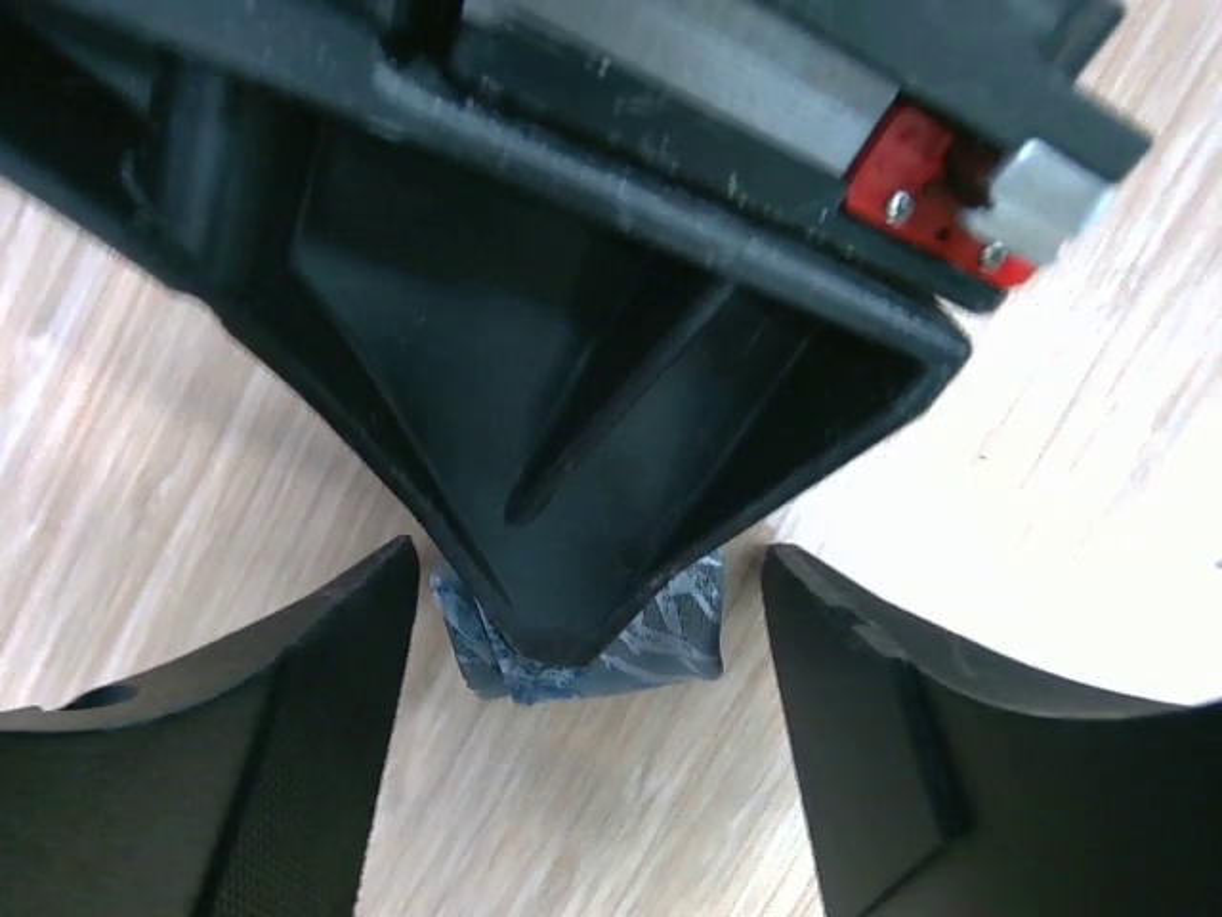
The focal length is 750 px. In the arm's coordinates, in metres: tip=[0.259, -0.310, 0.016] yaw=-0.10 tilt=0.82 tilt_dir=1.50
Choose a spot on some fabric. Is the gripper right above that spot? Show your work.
Fabric: at (669, 644)
Spot straight below the gripper: (595, 554)
Gap right in the image ≈ 0.013 m
Gap up in the image ≈ -0.012 m
Image right, in the arm's axes = (cos(yaw), sin(yaw)) = (cos(-0.10), sin(-0.10)) = (0.995, -0.100)
Image up, in the arm's axes = (-sin(yaw), cos(yaw)) = (0.100, 0.995)
Move = gap right × image right + gap up × image up = 0.013 × (0.995, -0.100) + (-0.012) × (0.100, 0.995) = (0.012, -0.013) m
Goal = tip + move = (0.259, -0.310) + (0.012, -0.013) = (0.271, -0.323) m
Distance to move = √(0.012² + (-0.013)²) = 0.018 m
Lined up (within 0.02 m)? 0.018 < 0.02, so yes
